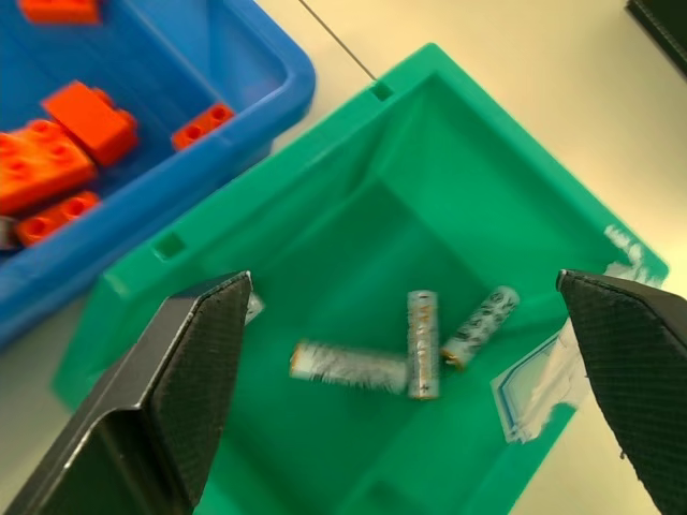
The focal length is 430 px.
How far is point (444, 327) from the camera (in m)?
0.232
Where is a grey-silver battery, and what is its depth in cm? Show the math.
Position in the image: (316, 362)
Opposite edges: (292, 357), (407, 376)
Apparent size = √((407 − 292)² + (376 − 357)²) = 117 px
Physical size ≈ 5.8 cm
Depth = focal length × physical size / apparent size = 430 × 5.8 / 117 = 21.3 cm
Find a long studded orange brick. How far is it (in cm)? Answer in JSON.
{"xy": [103, 129], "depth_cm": 19.6}
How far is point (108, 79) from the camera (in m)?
0.221
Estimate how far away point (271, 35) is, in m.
0.177
